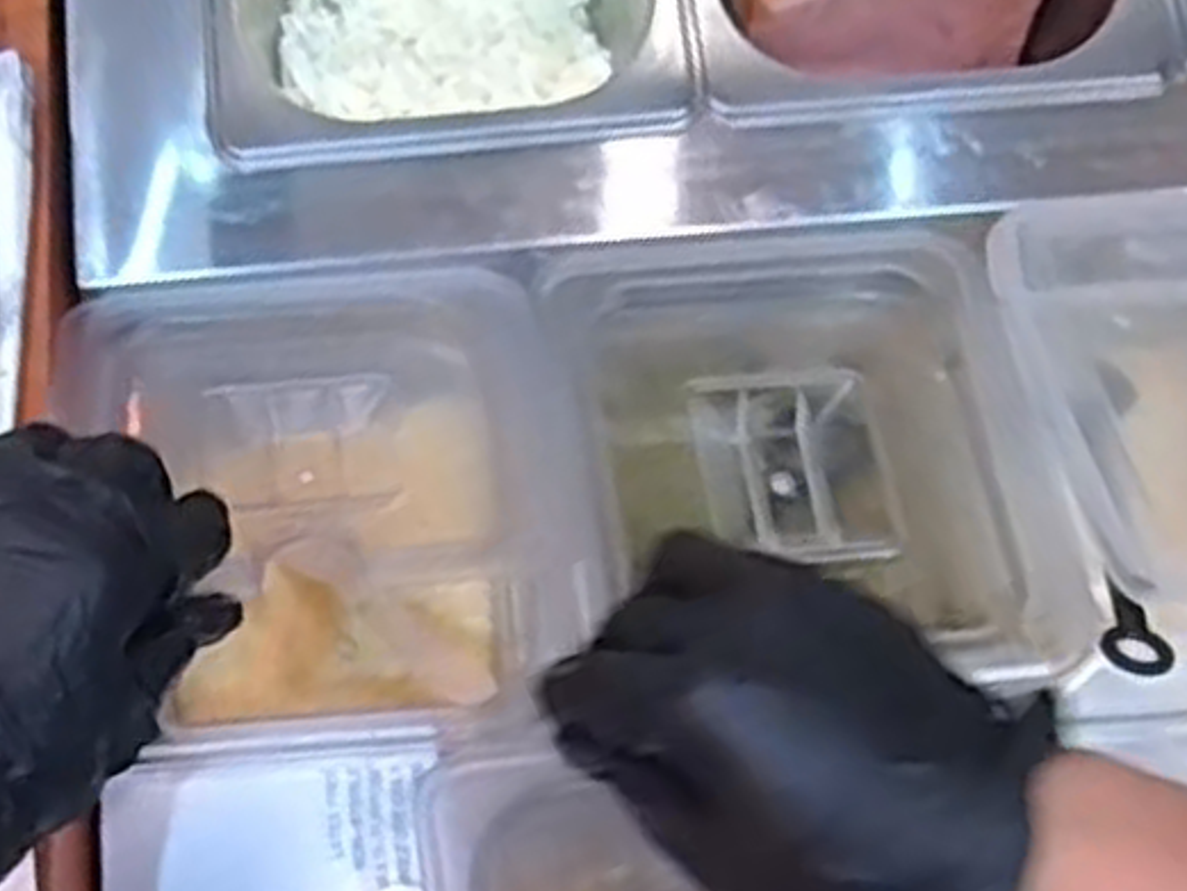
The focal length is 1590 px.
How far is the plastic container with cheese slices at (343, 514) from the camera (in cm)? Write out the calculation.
Edge pixels: (56, 415), (573, 415)
Physical span ≈ 17.6 cm
Apparent span = 573 - 56 = 517 px
Depth = focal length · physical span / apparent span = 1590 · 17.6 / 517 = 54.1 cm
